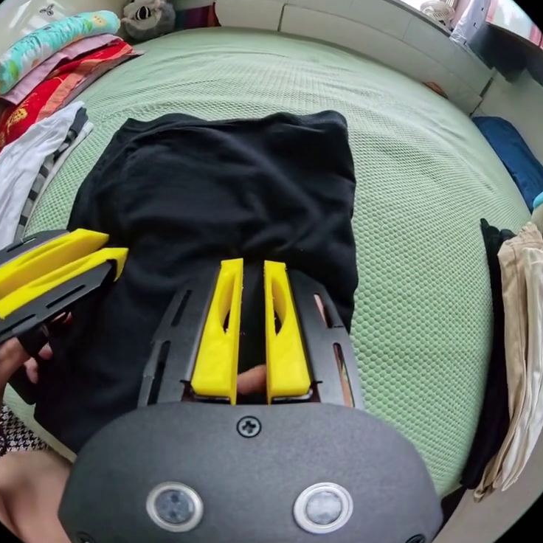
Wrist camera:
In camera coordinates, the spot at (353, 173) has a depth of 19.5 cm.
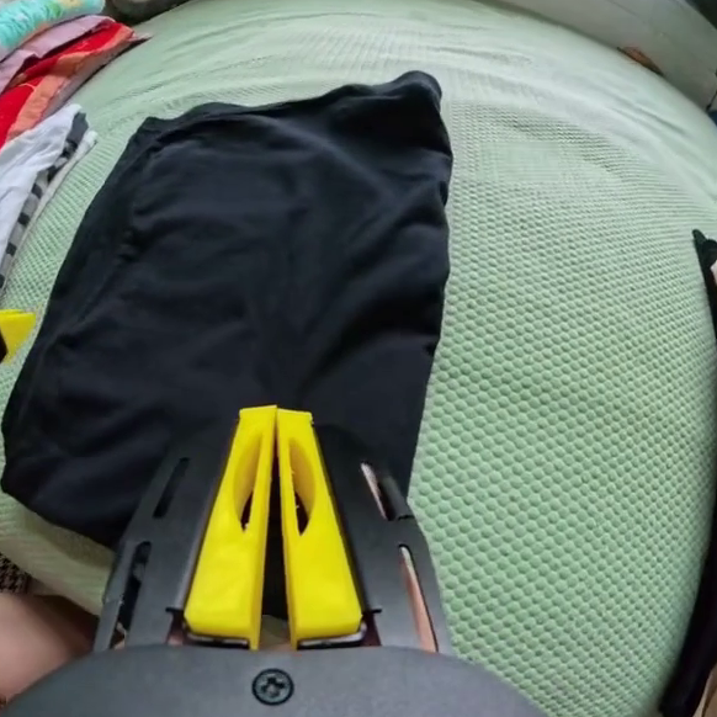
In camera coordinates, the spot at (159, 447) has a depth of 17.2 cm.
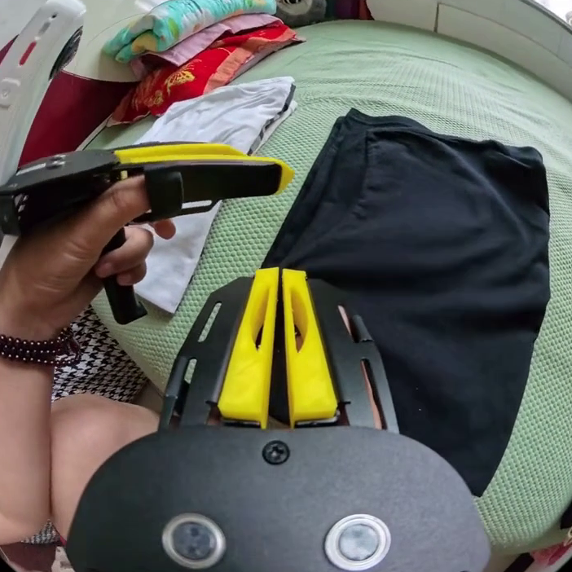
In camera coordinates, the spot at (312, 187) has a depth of 25.0 cm.
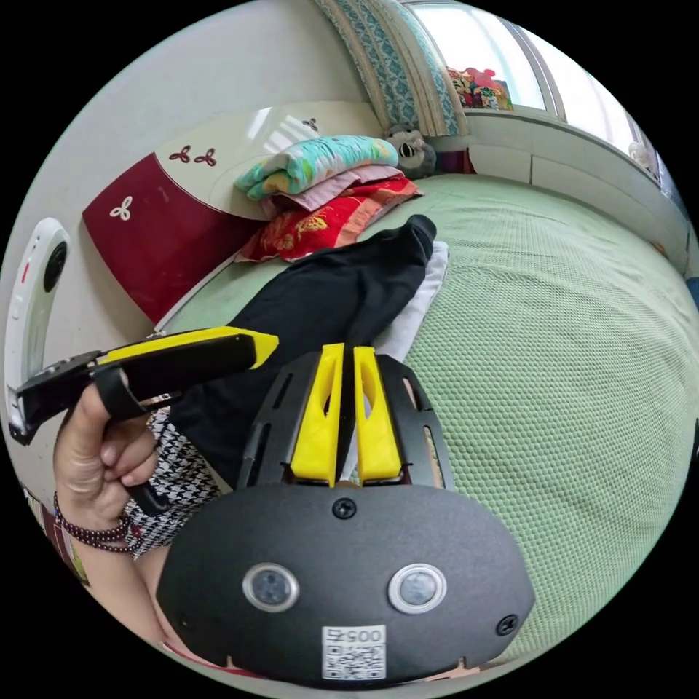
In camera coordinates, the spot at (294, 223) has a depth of 51.4 cm.
